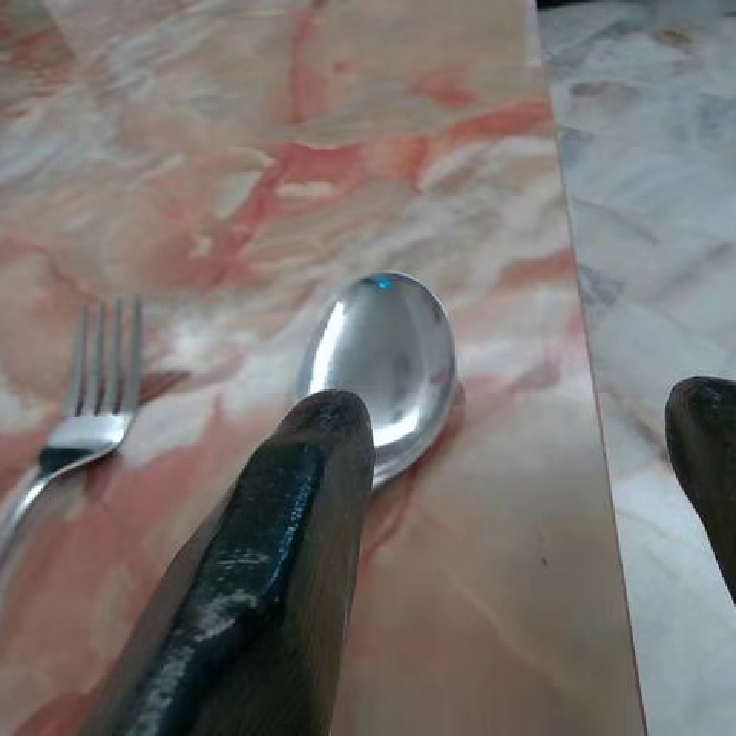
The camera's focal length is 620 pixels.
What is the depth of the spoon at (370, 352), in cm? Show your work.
Real size ≈ 4.2 cm
Edges: (330, 304), (439, 433)
Size in pixels = √((439 - 330)² + (433 - 304)²) = 169 px
Depth = focal length × real size / size in pixels = 620 × 4.2 / 169 = 15.4 cm
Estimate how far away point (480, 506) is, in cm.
13.5
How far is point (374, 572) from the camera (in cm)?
13.0
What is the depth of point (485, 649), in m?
0.115
